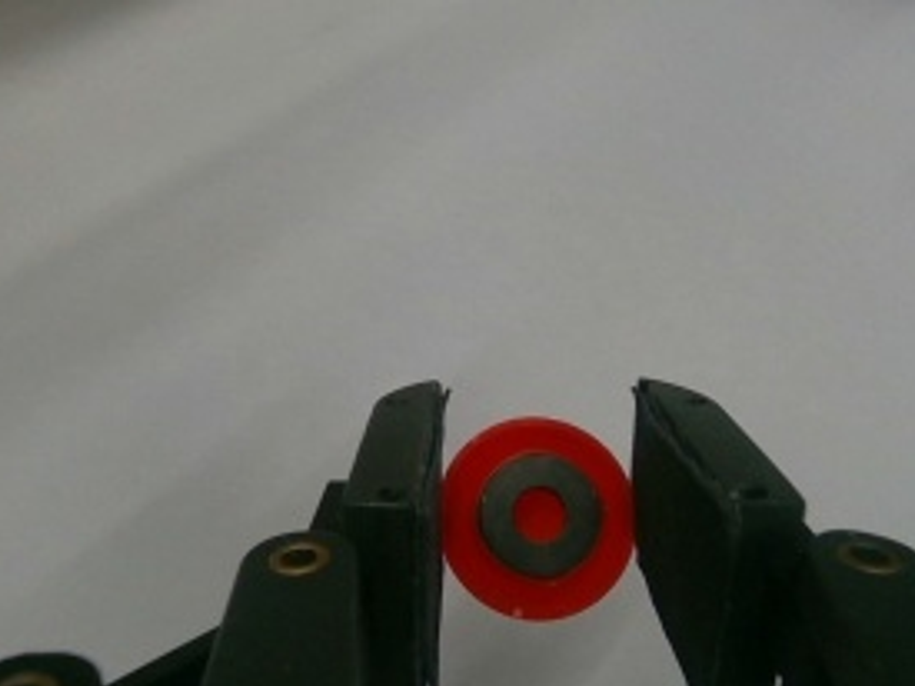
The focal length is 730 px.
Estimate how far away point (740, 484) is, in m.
0.074
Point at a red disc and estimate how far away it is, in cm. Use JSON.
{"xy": [517, 594], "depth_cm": 8.8}
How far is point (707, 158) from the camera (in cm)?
21.2
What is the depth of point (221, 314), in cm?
16.8
